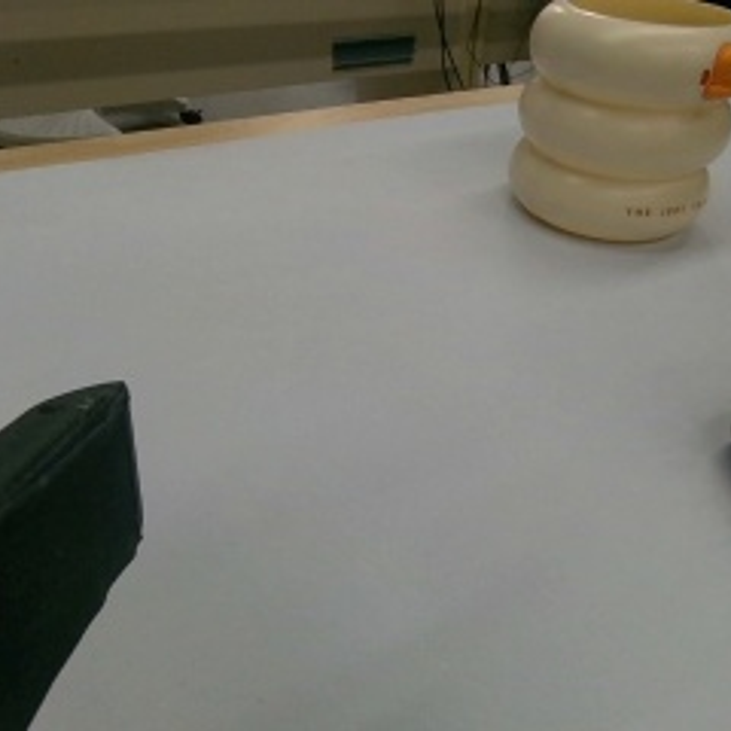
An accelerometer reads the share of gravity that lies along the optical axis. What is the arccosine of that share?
51 degrees.
